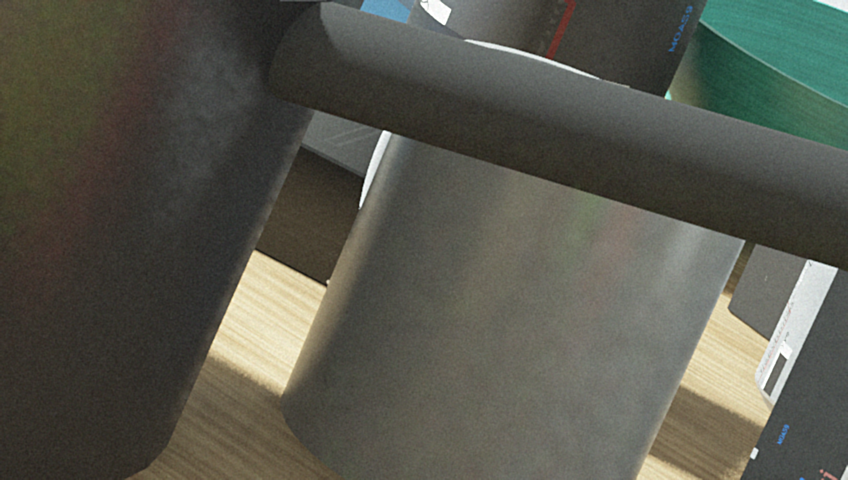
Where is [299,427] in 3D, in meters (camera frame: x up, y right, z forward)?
(-0.044, -0.029, 0.755)

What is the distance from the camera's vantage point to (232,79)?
2.104 feet

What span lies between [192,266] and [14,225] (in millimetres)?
52

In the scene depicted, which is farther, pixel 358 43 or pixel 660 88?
pixel 660 88

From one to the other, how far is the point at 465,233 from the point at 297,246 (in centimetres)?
15.3

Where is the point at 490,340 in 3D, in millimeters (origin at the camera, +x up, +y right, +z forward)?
(-23, 15, 726)

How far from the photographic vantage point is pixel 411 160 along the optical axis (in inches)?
29.00

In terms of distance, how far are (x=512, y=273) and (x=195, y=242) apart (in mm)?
89

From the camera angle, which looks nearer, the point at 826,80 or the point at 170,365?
the point at 170,365

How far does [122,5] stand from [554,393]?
0.541 ft

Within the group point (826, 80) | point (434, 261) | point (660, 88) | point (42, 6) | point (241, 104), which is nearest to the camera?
point (42, 6)

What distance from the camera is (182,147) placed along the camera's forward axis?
64.1cm

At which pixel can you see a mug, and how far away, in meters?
(499, 325), 0.724 meters

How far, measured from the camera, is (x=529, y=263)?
72.0 cm

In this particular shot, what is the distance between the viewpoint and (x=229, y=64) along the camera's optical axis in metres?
0.638

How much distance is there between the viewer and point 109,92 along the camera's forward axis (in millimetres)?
621

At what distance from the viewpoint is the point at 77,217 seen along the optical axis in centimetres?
63.2

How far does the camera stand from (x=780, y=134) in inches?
24.31
